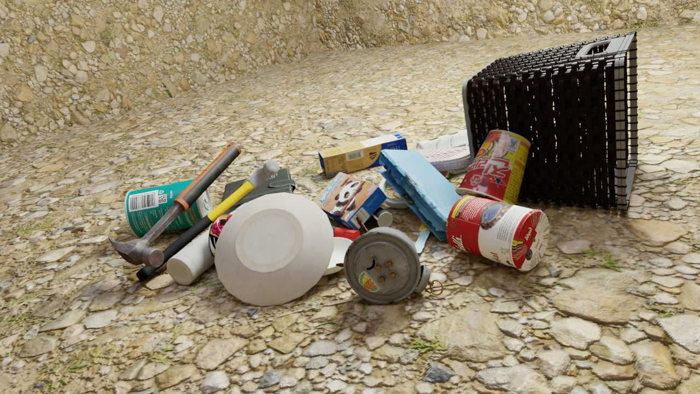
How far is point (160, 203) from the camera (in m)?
0.979
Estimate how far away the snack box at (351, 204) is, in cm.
93.8
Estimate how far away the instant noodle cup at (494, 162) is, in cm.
79.9
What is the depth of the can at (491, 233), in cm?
72.6
